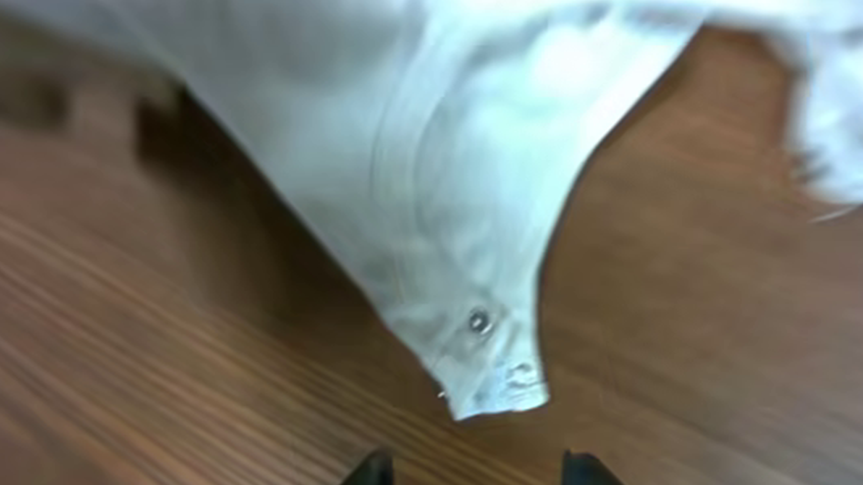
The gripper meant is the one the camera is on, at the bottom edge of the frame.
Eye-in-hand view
what move, relative to the hand itself, reaches the white garment near <419, 107>
Give it in mm. No need to be exact. Left 26 mm / up 51 mm / forward 122 mm
